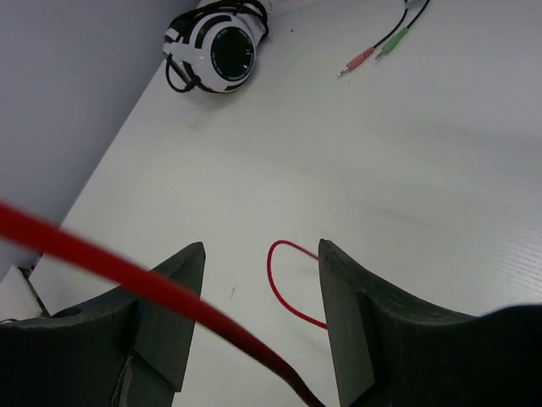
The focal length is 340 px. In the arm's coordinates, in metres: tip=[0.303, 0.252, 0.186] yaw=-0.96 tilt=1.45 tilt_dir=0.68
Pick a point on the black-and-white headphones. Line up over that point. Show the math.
Black-and-white headphones: pixel (212, 41)
Where the gripper would land: (368, 320)
Offset right in the image ≈ -0.109 m
Offset up in the image ≈ 0.324 m
Image right, in the arm's axes = (cos(yaw), sin(yaw)) = (cos(-0.96), sin(-0.96)) = (0.574, -0.819)
Image up, in the arm's axes = (-sin(yaw), cos(yaw)) = (0.819, 0.574)
Move = offset right * image right + offset up * image up = -0.109 * (0.574, -0.819) + 0.324 * (0.819, 0.574) = (0.203, 0.275) m
Target = tip + move = (0.303, 0.252) + (0.203, 0.275) = (0.506, 0.527) m
Distance to move = sqrt(0.203^2 + 0.275^2) = 0.342 m
Lined up before moving (within 0.02 m)? 0.342 >= 0.02, so no
